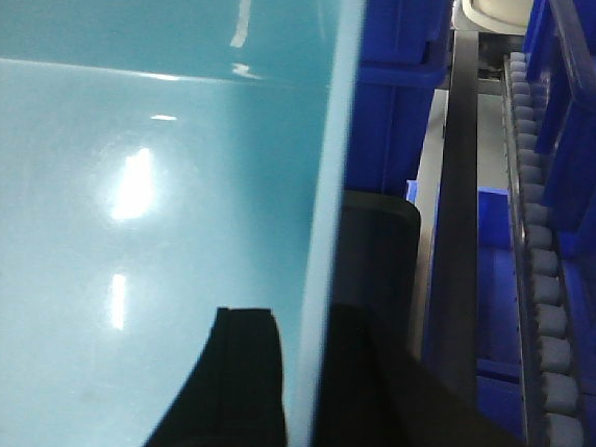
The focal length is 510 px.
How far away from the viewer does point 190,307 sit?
0.202m

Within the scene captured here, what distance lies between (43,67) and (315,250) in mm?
186

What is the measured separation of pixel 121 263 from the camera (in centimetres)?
20.5

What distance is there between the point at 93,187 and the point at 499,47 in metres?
0.818

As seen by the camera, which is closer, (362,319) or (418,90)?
(362,319)

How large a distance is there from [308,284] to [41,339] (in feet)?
0.479

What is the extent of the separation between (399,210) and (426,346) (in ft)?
0.588

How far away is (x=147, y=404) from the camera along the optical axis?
0.191 m

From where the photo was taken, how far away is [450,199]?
1.750 feet

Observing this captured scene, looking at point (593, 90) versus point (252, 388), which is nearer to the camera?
point (252, 388)

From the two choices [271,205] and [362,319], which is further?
[271,205]

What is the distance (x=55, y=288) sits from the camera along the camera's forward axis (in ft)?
0.665

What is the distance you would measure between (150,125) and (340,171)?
140 mm

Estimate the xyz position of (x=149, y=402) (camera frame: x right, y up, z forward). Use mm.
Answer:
(-54, -65, 191)

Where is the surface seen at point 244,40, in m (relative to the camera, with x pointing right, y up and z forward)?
(-0.023, 0.077, 0.214)

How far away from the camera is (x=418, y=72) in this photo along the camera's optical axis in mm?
455

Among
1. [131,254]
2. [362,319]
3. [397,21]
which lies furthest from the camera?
[397,21]

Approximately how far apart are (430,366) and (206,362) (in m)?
0.350

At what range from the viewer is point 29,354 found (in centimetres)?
19.9

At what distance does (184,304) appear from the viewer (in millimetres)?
202

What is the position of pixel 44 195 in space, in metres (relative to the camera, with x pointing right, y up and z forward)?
(-0.102, 0.011, 0.207)

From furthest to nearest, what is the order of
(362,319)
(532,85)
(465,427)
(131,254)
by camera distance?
1. (532,85)
2. (131,254)
3. (362,319)
4. (465,427)

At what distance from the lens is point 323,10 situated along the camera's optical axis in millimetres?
189
